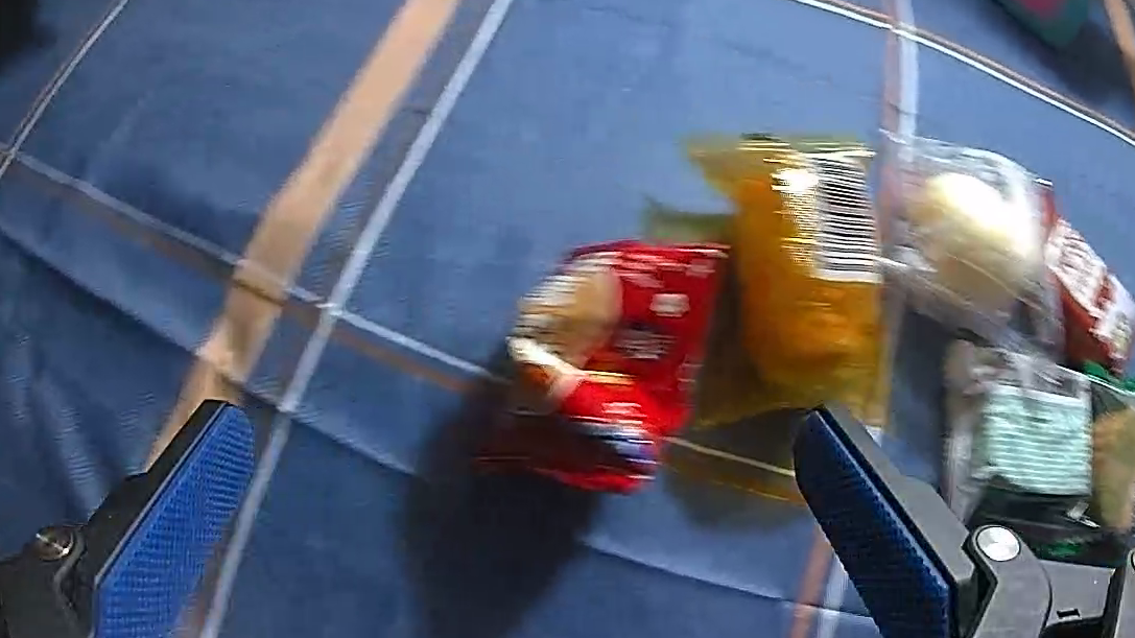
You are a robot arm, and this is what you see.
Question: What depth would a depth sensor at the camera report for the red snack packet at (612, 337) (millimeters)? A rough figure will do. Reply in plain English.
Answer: Maybe 176 mm.

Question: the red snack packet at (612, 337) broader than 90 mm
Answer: No.

